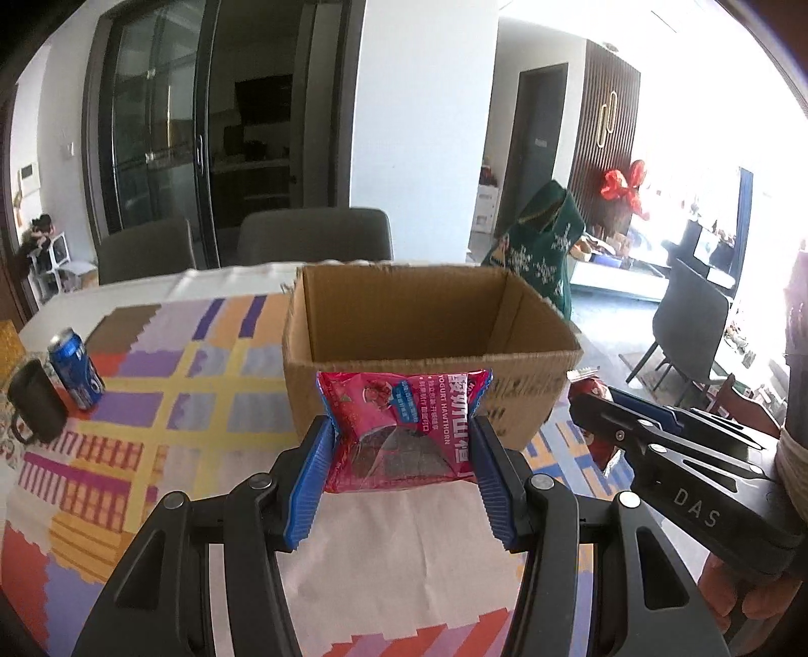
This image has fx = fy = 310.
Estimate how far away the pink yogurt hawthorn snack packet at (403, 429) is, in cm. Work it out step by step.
Real size ≈ 4.5 cm
Opposite edges: (403, 375), (405, 487)
Size in pixels = √((405 − 403)² + (487 − 375)²) = 112 px
Depth = focal length × real size ÷ size in pixels = 310 × 4.5 ÷ 112 = 12.5 cm
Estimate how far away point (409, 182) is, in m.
1.270
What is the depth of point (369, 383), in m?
0.123
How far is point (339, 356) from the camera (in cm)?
36.4
